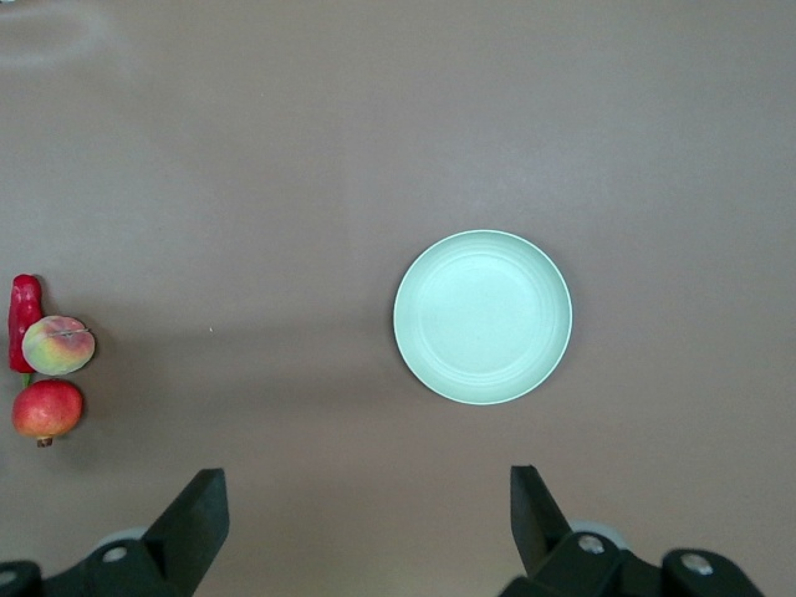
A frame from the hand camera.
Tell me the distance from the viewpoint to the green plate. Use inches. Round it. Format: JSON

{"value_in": 25}

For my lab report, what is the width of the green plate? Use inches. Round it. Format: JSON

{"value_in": 9}

